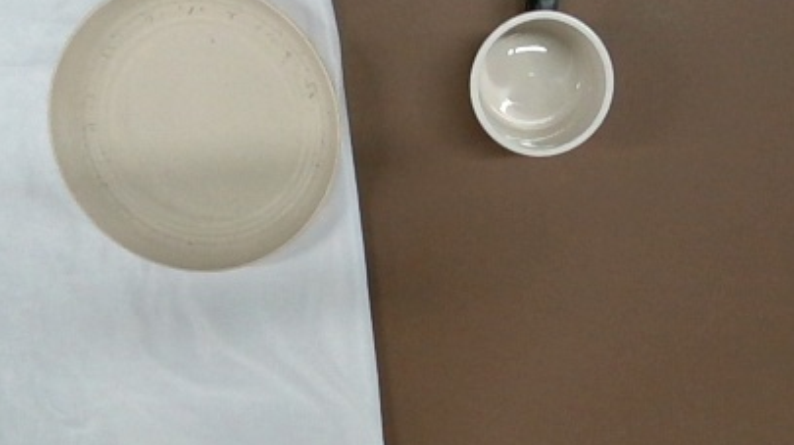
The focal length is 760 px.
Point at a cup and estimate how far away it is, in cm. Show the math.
Location: (542, 77)
Opposite edges: (500, 142), (583, 23)
Size in pixels = sqrt((583 - 500)^2 + (142 - 23)^2) = 145 px
True size: about 10.7 cm
Distance = focal length * true size / size in pixels = 760 * 10.7 / 145 = 56.1 cm
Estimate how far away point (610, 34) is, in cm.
57.6
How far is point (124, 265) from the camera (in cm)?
62.8
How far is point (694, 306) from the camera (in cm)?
61.9
